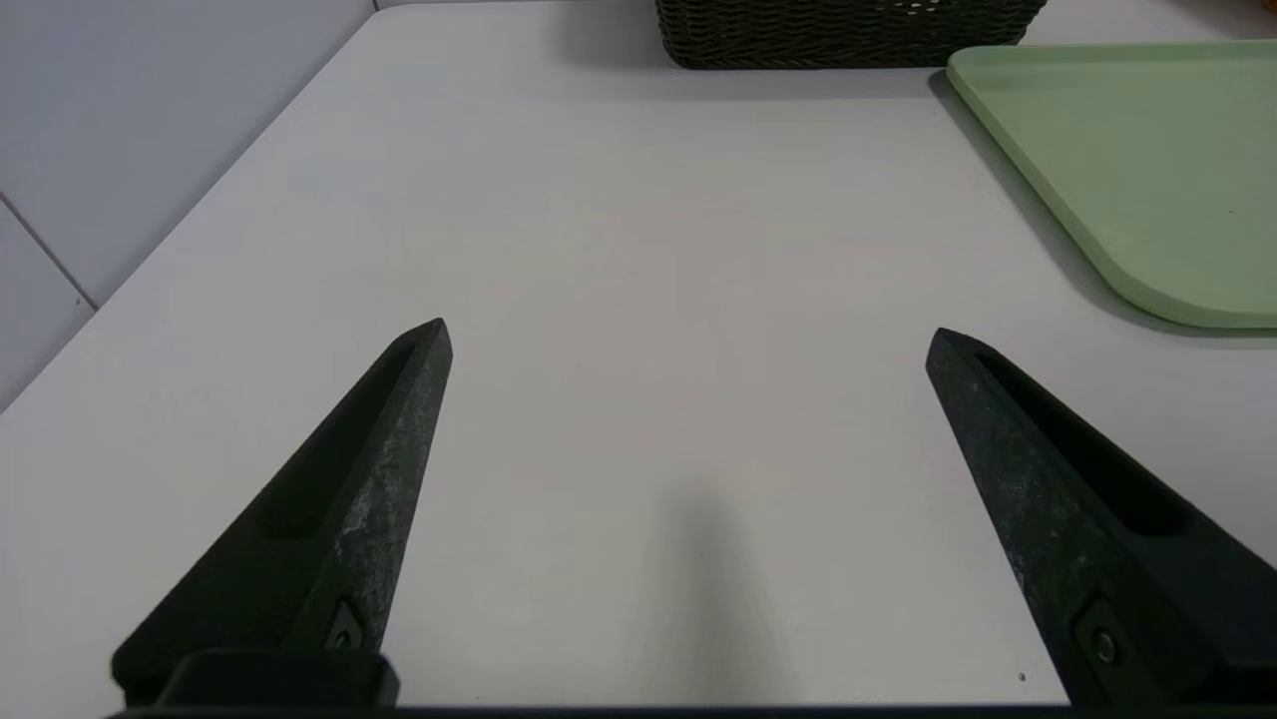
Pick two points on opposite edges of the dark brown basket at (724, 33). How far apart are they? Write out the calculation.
Real size: about 23.1 cm
Edge pixels: (662, 34), (1023, 34)
Size in the image = 1023 - 662 = 361 px
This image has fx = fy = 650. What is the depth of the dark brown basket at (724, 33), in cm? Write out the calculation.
Depth = focal length * real size / size in the image = 650 * 23.1 / 361 = 41.6 cm
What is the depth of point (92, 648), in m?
0.179
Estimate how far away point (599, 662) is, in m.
0.172
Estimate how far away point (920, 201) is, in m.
0.317
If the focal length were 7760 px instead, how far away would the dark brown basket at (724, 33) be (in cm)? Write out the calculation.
Depth = focal length * real size / size in the image = 7760 * 23.1 / 361 = 496.6 cm
